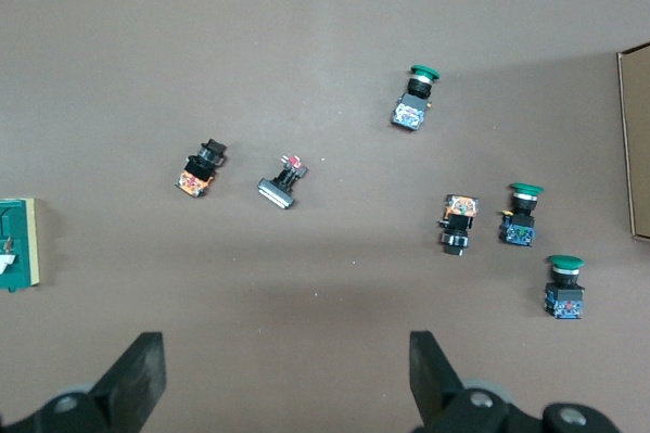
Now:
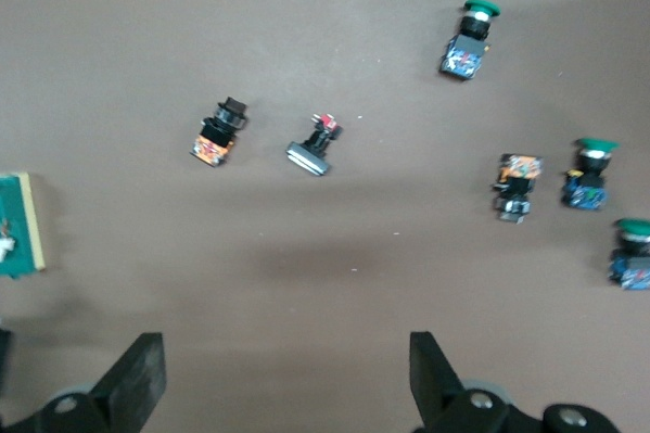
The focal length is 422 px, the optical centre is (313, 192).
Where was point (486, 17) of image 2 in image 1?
[428, 80]
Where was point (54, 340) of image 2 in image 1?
[41, 351]
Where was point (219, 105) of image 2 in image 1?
[202, 145]
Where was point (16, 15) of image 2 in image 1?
[38, 66]
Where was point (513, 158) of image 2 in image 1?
[453, 198]
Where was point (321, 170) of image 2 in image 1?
[287, 204]
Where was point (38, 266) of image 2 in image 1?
[33, 281]
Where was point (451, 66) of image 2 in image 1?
[399, 119]
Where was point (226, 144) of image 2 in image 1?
[206, 179]
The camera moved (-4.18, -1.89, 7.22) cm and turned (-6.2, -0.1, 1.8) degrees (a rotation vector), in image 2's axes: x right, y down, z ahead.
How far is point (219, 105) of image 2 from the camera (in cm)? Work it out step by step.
Same point in image 1: (202, 145)
Lens distortion: small
Without the rotation = (202, 145) rotated by (6.2, 0.1, -1.8) degrees = (199, 102)
Shift in x = 199 - 219 = -20 px
Pixels from centre = 199 - 313 = -114 px
Depth = (focal length * move right - pixels from centre * move ahead) / shift = (422 * (-4.18) - (-114) * 7.22) / (-20) = (-1763.96 - (-823.08)) / (-20) = -940.88 / (-20) = 47.0 cm
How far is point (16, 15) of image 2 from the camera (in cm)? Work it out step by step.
Same point in image 1: (38, 66)
Lens distortion: small
Without the rotation = (38, 66) rotated by (6.2, 0.1, -1.8) degrees = (24, 24)
Shift in y = 24 - 15 = 9 px, too small to triangulate
Depth: about 47.5 cm
